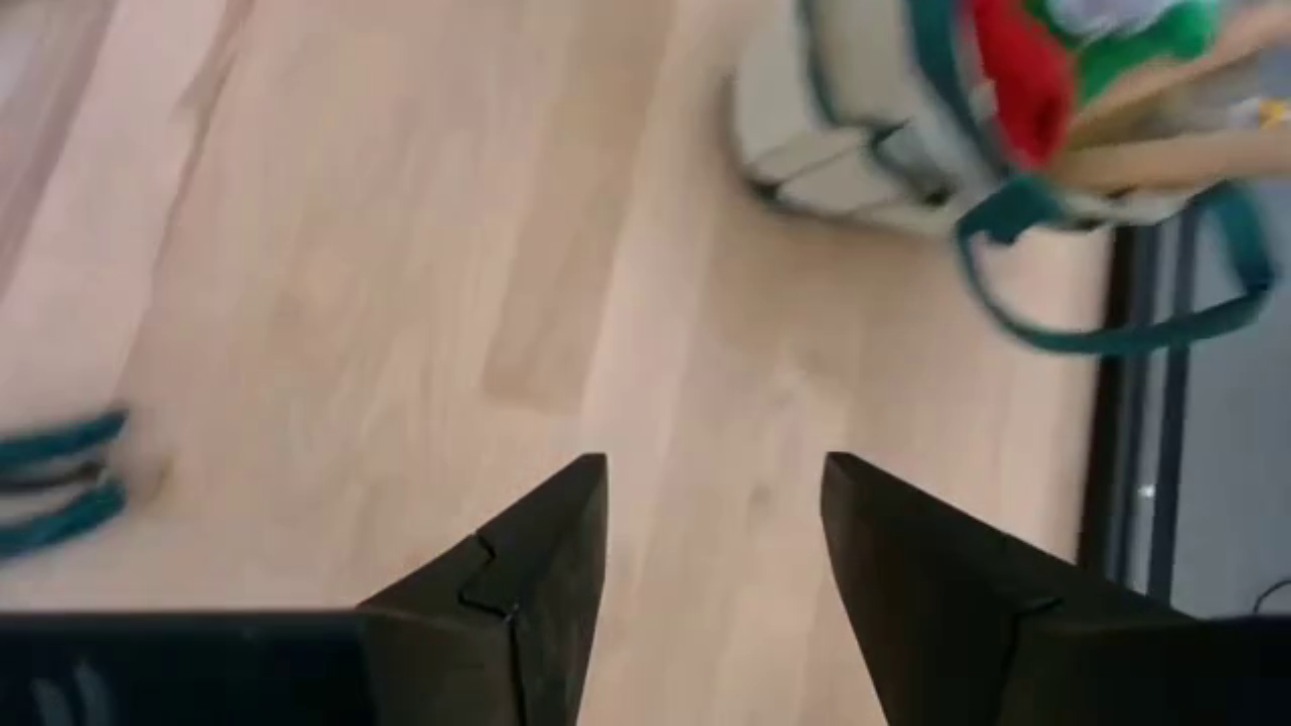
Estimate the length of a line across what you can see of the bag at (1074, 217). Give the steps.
Physical size ≈ 23.3 cm
Opposite edges: (751, 39), (1254, 317)
Size in pixels = √((1254 - 751)² + (317 - 39)²) = 575 px
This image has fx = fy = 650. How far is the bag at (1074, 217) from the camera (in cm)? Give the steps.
Depth = focal length · physical size / size in pixels = 650 · 23.3 / 575 = 26.3 cm
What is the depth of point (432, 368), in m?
0.295
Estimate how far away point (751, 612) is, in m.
0.320
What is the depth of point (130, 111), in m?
0.275
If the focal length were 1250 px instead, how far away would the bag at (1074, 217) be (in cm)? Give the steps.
Depth = focal length · physical size / size in pixels = 1250 · 23.3 / 575 = 50.7 cm
